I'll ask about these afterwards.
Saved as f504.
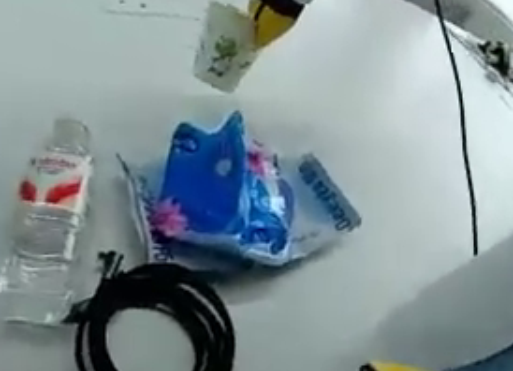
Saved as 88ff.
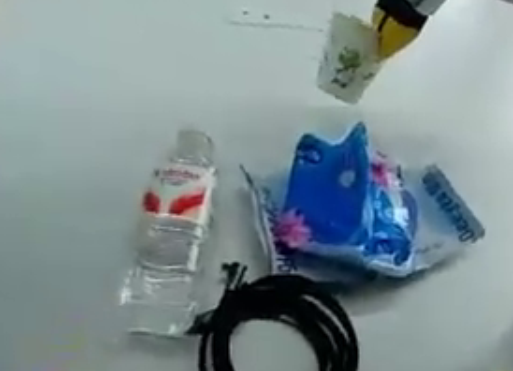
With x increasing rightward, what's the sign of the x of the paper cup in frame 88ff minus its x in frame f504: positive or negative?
positive
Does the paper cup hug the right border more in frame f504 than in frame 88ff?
no
